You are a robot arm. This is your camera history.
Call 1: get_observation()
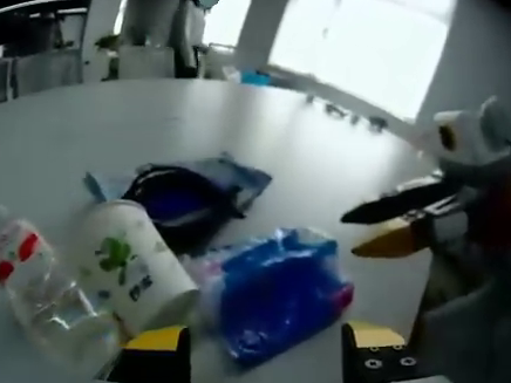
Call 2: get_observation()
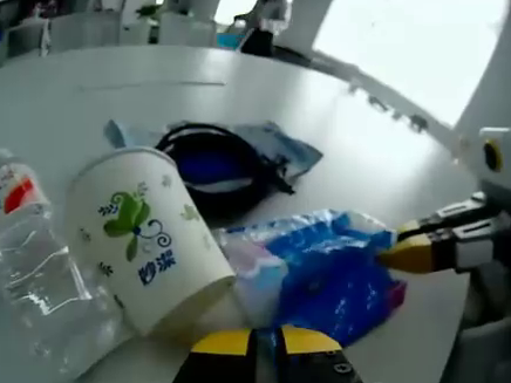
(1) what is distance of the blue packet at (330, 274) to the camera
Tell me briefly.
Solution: Roughly 5.8 inches from the viewpoint.
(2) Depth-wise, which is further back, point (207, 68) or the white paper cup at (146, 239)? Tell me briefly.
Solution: The farther one is point (207, 68).
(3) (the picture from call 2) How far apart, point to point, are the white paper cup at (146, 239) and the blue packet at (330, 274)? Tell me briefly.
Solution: About 4.5 inches apart.
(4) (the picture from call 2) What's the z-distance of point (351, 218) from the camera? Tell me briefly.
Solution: 8.1 inches, roughly.
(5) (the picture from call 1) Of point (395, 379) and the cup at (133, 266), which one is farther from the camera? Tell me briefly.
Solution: The cup at (133, 266) is farther.
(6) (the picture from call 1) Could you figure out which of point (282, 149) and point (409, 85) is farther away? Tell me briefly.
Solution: point (409, 85)
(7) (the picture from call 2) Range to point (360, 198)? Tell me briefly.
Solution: Somewhere near 11.4 inches.
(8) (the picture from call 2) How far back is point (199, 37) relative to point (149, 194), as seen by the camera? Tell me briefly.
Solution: 50.4 inches, approximately.
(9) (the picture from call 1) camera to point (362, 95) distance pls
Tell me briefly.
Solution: Around 82.5 inches.
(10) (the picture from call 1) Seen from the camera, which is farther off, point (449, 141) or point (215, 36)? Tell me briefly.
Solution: Farther: point (215, 36)
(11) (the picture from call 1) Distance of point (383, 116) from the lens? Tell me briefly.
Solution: Approximately 77.4 inches.
